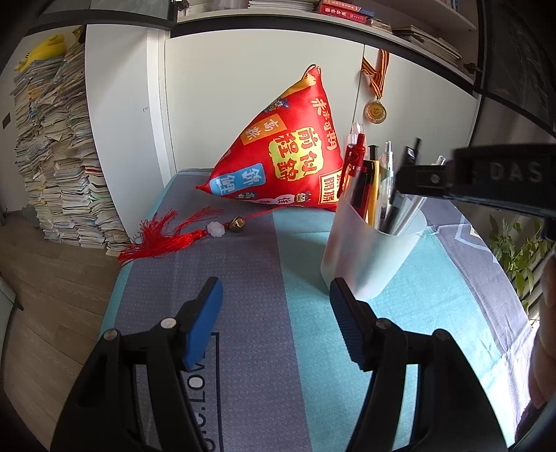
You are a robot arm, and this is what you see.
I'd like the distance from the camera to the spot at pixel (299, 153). 8.6 in.
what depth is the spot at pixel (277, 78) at 17.3 in.
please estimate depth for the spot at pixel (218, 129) 20.5 in.
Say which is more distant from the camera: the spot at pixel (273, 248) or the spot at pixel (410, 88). The spot at pixel (410, 88).
